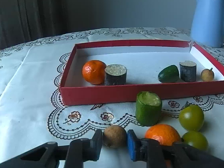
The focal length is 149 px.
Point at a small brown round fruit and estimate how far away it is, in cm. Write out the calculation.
Position in the image: (114, 136)
Edge pixels: (114, 125), (114, 148)
Size in the image = 148 − 125 = 23 px
True size ≈ 2.5 cm
Depth = focal length × true size / size in the image = 149 × 2.5 / 23 = 16.2 cm
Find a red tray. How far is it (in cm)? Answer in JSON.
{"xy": [126, 93], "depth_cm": 20.3}
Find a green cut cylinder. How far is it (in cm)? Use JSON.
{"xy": [148, 109], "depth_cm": 17.0}
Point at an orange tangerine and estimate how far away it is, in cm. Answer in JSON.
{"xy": [161, 134], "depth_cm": 13.1}
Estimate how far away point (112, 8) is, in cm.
102.1
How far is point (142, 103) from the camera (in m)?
0.170
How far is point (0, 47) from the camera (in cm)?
52.1
